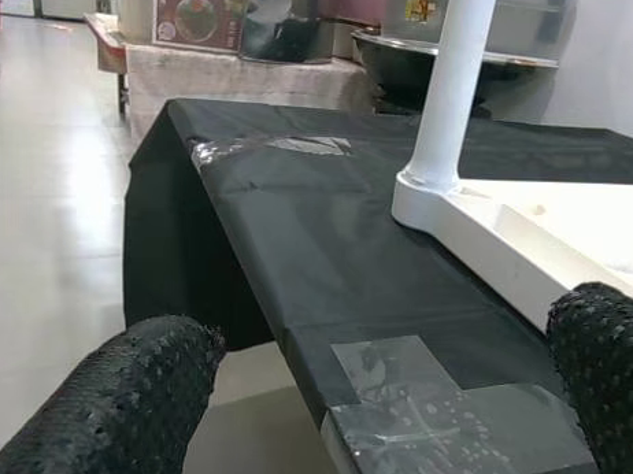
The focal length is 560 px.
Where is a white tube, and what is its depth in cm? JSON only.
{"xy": [432, 170], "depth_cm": 43.6}
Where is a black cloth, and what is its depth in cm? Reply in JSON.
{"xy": [277, 243], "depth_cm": 39.5}
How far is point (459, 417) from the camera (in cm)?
25.6
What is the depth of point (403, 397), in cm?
26.2
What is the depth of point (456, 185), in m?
0.440
